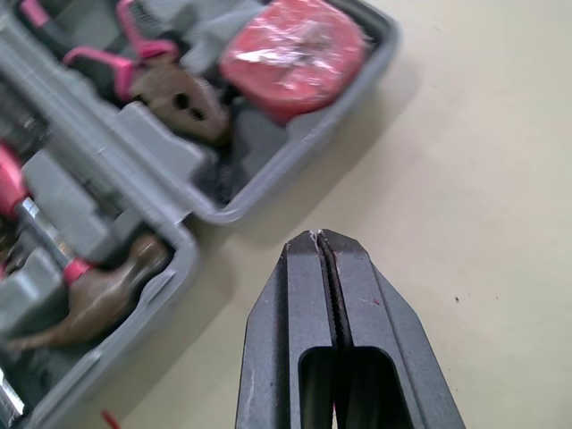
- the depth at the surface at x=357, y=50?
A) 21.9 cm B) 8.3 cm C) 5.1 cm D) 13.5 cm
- D)
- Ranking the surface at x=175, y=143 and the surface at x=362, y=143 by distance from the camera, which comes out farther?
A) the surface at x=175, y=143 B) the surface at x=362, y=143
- B)
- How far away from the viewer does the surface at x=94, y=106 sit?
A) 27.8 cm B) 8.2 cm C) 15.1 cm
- C)
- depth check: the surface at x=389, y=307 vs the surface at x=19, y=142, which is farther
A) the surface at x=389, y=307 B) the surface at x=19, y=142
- B)
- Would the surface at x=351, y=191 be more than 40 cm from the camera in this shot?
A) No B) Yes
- A)
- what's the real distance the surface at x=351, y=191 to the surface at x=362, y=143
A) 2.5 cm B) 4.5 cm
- A)
